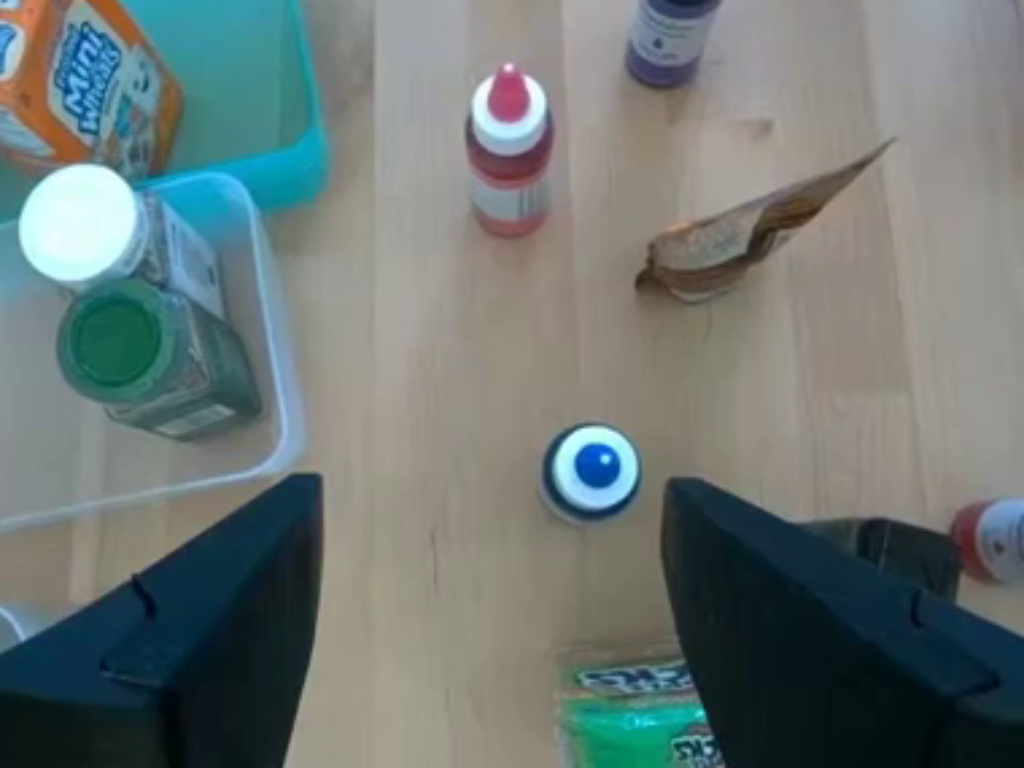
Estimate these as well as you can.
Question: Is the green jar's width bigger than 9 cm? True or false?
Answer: false

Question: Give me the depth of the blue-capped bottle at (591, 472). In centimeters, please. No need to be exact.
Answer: 29 cm

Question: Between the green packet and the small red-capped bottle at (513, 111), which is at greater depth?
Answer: the small red-capped bottle

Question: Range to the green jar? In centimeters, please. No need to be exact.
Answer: 30 cm

